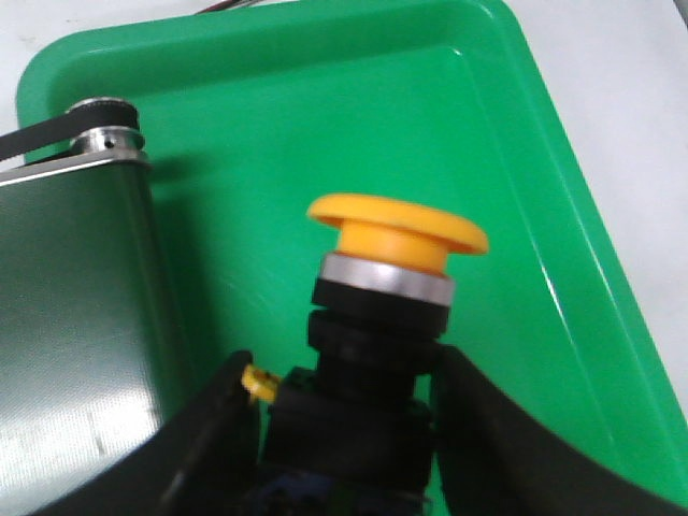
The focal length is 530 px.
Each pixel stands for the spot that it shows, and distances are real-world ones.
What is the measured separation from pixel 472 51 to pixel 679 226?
0.162 metres

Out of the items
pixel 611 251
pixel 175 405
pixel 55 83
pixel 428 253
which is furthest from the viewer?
pixel 611 251

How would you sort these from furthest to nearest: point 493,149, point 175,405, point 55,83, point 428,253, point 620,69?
point 620,69 → point 493,149 → point 55,83 → point 175,405 → point 428,253

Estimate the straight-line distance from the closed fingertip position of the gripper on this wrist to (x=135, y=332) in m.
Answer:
0.101

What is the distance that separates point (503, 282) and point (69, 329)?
20.9cm

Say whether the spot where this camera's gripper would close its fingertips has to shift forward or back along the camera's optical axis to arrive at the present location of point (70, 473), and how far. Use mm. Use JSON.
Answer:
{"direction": "forward", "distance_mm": 55}

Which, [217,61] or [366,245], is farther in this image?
[217,61]

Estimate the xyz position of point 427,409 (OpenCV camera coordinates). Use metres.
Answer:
(0.014, 0.026, 0.086)

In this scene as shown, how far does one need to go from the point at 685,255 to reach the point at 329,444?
30.2cm

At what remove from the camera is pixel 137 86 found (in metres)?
0.270

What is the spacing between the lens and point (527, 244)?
295 millimetres

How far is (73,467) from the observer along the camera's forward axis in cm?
17.2

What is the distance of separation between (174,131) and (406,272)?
8.26 inches

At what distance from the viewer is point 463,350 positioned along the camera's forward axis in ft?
0.897

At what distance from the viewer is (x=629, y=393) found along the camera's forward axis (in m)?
0.260

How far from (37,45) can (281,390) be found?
0.269 meters

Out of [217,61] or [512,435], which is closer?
[512,435]

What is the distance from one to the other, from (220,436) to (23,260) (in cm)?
14.0

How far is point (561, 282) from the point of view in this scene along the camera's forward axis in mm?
285

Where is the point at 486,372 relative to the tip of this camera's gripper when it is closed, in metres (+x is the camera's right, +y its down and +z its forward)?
(0.072, 0.033, 0.156)

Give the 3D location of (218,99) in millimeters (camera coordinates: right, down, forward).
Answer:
(-65, -78, 285)

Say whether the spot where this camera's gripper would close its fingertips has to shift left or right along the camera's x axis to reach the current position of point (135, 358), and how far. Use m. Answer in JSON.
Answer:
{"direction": "left", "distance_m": 0.073}

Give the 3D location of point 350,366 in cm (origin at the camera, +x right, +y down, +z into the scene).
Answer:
(0.2, 2.3, 10.0)

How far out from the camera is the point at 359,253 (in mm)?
106

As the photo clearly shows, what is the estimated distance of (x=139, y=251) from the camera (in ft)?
0.635

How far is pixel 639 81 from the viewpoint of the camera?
342 mm

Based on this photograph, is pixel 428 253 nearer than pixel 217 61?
Yes
